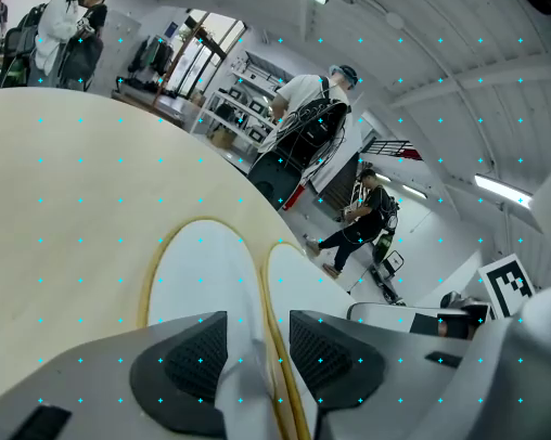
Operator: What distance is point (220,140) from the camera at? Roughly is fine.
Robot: Around 2.6 m.
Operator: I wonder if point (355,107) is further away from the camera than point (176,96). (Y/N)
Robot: N
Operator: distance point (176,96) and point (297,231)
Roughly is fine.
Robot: I'd say 6.6 m.
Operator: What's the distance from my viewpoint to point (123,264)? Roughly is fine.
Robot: Its depth is about 0.1 m.
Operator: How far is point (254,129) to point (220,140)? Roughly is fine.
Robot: Approximately 0.6 m.
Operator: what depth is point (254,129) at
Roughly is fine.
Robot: It's 2.6 m away.
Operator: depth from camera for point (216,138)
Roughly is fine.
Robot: Roughly 2.6 m from the viewpoint.
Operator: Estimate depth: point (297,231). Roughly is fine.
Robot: Estimated at 2.7 m.
